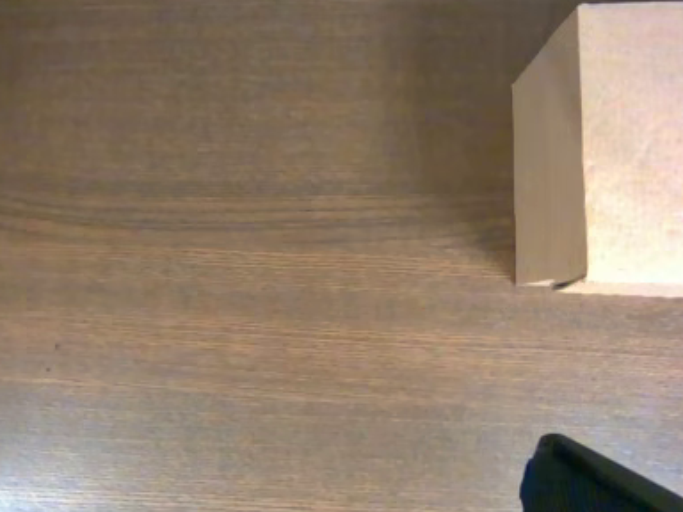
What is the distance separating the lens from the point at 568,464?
88 millimetres

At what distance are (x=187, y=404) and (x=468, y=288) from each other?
0.645ft

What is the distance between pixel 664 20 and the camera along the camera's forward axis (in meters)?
0.301

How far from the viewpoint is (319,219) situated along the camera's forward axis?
386 millimetres

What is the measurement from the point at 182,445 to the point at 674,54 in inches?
13.67

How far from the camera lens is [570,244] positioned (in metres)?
0.305

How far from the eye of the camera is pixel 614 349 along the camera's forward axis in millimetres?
383

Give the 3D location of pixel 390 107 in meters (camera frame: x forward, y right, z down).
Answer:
(0.398, 0.031, -0.100)

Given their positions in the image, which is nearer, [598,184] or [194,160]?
[598,184]

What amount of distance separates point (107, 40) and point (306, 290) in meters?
0.231

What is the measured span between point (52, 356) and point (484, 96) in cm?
33.9

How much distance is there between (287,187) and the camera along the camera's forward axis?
0.388 meters

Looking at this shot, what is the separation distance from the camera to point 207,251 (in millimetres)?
381

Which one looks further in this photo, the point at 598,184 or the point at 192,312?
the point at 192,312

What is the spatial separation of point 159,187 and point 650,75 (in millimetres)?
287

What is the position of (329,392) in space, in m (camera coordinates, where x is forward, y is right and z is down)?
(0.373, -0.009, 0.087)

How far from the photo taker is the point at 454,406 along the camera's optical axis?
1.231 ft

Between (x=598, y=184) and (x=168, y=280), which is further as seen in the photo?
(x=168, y=280)

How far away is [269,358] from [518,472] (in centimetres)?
16.8

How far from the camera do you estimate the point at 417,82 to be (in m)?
0.400

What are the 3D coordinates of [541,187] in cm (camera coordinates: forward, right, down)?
(34.4, 11.1, -3.8)
